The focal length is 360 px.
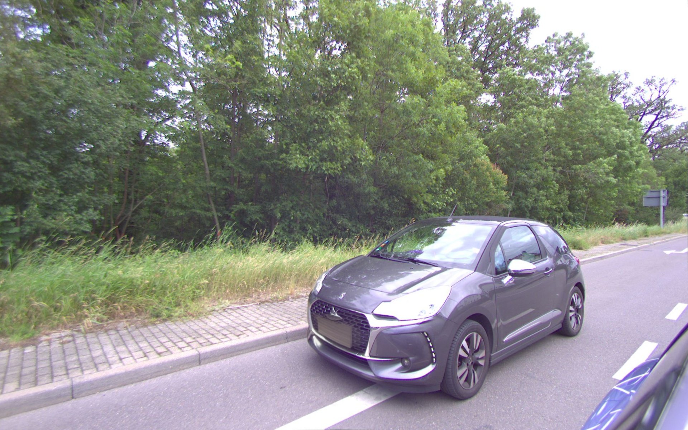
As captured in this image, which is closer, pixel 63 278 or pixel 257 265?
pixel 63 278

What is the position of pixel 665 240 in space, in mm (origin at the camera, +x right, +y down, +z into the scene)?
(18617, 1650, 20280)

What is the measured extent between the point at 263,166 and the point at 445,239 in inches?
357

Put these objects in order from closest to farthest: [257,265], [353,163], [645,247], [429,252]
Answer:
[429,252]
[257,265]
[353,163]
[645,247]

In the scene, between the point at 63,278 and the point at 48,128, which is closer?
the point at 63,278

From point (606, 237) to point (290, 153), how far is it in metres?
16.6

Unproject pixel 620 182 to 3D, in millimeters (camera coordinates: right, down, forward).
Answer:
(21409, -2054, 27052)

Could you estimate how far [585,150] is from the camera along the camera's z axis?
2712cm

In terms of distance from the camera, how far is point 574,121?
2665 cm

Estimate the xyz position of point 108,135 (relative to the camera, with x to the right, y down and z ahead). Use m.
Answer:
(-5.52, -1.72, 8.50)

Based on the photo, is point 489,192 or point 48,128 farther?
point 489,192

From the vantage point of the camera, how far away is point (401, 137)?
1601cm

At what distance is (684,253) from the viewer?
13881 mm

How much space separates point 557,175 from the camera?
2763 centimetres

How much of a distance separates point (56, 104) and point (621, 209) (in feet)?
161

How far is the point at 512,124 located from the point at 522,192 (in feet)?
14.3

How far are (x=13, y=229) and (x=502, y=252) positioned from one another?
8901mm

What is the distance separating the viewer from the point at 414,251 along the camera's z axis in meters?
4.45

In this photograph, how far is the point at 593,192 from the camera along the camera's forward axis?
28.5 metres

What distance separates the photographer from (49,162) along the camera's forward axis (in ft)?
26.3

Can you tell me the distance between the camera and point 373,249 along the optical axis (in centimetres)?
429

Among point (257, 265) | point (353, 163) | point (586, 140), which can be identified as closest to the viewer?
point (257, 265)

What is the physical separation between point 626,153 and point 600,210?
16.2 feet
